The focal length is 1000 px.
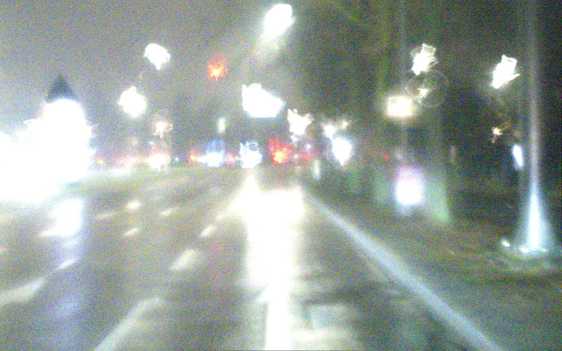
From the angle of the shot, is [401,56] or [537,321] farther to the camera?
[401,56]

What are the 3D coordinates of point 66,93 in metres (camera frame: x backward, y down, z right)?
(-47.11, -3.68, -10.00)

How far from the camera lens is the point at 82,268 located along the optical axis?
1407 cm

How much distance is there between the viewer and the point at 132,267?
14.2m

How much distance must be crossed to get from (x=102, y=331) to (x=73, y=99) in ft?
129

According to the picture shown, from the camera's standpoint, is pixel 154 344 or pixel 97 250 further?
pixel 97 250

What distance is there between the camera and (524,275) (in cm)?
1231

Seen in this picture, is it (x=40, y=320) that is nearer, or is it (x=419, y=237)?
(x=40, y=320)

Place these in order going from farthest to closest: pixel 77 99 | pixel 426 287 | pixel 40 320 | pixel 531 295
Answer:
pixel 77 99
pixel 426 287
pixel 531 295
pixel 40 320

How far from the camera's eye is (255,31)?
4023cm

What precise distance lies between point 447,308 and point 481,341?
63.4 inches

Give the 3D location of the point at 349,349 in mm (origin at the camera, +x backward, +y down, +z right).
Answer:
(-8112, 1428, 571)

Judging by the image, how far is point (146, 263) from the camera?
15195mm

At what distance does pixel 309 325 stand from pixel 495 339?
2.08 m

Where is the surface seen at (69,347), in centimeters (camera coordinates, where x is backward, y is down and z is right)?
(-829, 144, -174)

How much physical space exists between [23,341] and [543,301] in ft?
16.1

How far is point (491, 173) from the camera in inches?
1534

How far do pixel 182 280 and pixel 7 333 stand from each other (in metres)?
3.83

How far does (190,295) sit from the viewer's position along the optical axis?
1128 cm

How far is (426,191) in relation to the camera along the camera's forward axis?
76.5 feet

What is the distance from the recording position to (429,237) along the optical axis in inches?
678

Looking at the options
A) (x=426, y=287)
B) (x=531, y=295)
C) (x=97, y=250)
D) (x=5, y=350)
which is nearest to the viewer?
(x=5, y=350)

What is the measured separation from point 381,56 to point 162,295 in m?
18.8
